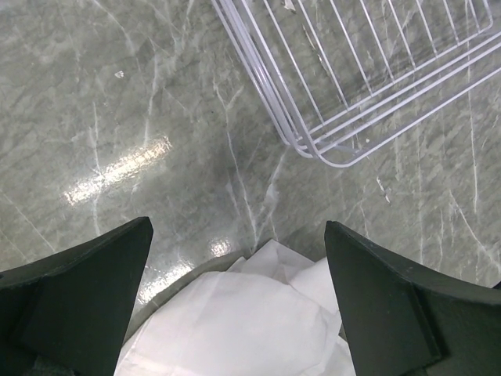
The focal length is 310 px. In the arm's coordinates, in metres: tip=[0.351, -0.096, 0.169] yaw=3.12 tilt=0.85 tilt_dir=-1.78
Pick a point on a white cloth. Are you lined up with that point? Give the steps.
White cloth: pixel (263, 317)
Going straight down, the gripper lands at: (211, 199)
Offset right in the picture ≈ 0.043 m
Offset up in the picture ≈ -0.102 m
Picture right, in the arm's axes = (cos(yaw), sin(yaw)) = (cos(3.12), sin(3.12)) = (-1.000, 0.022)
Picture up, in the arm's axes = (-sin(yaw), cos(yaw)) = (-0.022, -1.000)
Move = offset right × picture right + offset up × picture up = 0.043 × (-1.000, 0.022) + (-0.102) × (-0.022, -1.000) = (-0.041, 0.103) m
New position = tip + move = (0.351, -0.096) + (-0.041, 0.103) = (0.310, 0.007) m
Distance to move = √((-0.041)² + 0.103²) = 0.111 m
Lined up (within 0.02 m)? 0.111 ≥ 0.02, so no
